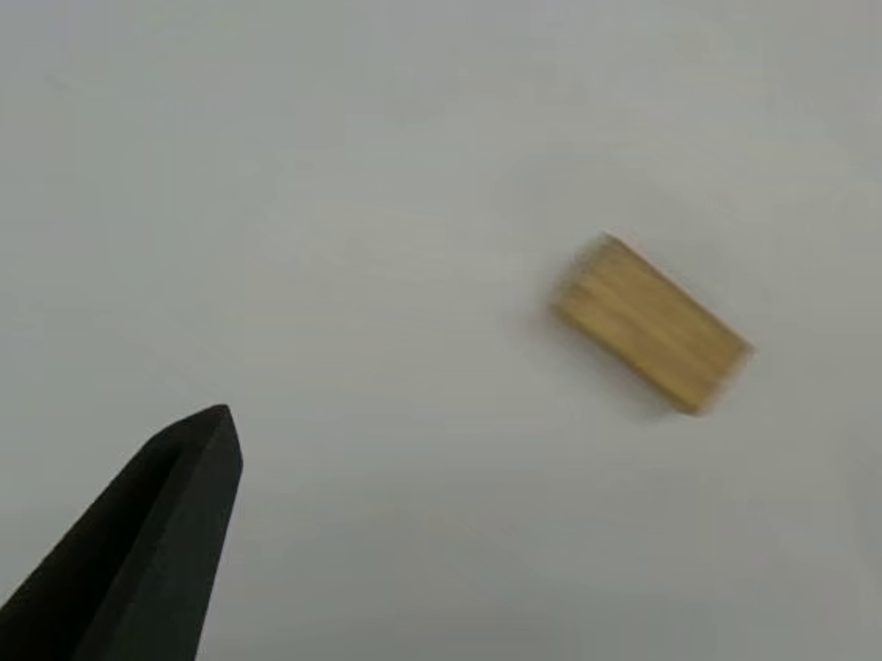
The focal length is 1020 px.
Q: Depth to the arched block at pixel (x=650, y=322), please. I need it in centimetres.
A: 33 centimetres
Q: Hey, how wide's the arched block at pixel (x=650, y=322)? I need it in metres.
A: 0.03 metres
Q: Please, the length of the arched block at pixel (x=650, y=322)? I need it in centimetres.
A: 6 centimetres
